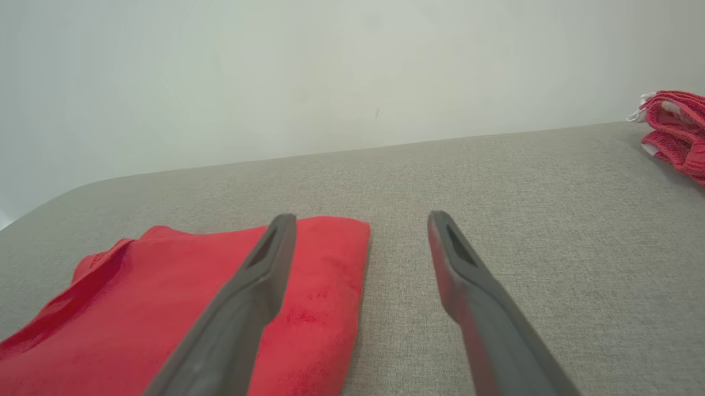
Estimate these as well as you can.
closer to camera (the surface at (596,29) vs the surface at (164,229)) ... surface at (164,229)
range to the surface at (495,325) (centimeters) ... 6.7
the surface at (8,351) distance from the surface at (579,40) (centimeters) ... 69.5
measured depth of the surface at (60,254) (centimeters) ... 32.9
